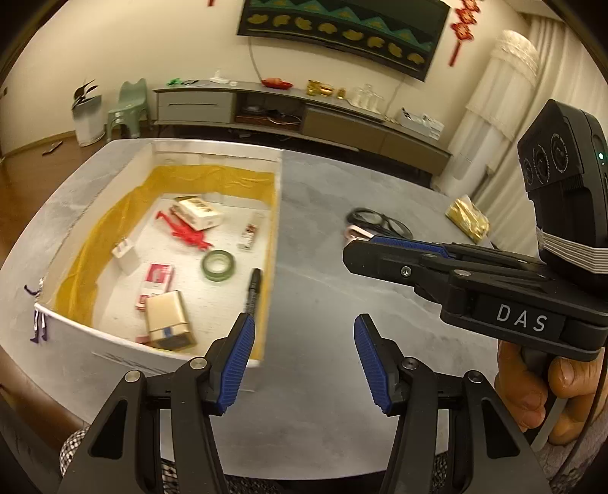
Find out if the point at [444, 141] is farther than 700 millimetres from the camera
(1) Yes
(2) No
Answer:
1
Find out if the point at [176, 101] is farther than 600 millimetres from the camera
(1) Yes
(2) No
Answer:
1
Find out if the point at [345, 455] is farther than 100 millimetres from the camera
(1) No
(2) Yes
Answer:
2
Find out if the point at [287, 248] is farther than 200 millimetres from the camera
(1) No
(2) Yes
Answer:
2
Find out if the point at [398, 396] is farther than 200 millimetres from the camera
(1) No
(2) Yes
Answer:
1
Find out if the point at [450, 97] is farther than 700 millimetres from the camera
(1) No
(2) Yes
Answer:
2
